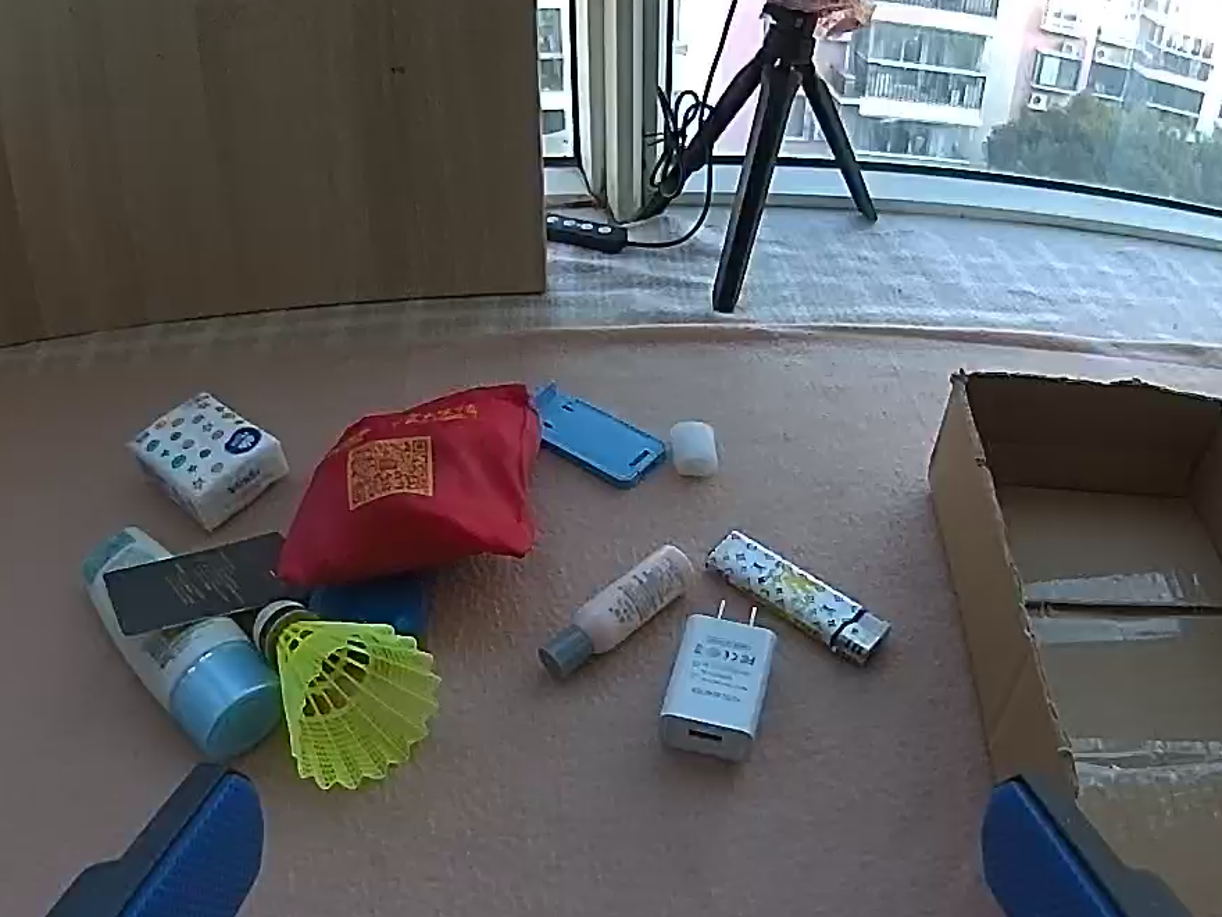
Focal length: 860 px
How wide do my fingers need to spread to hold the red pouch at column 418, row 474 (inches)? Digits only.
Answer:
3.9
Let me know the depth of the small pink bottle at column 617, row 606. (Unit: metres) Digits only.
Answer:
0.335
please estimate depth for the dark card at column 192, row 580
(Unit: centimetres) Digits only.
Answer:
33.9
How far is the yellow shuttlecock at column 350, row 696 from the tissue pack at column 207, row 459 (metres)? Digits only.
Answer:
0.167
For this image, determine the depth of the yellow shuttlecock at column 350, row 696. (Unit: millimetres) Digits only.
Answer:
293
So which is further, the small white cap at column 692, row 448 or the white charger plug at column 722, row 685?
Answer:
small white cap
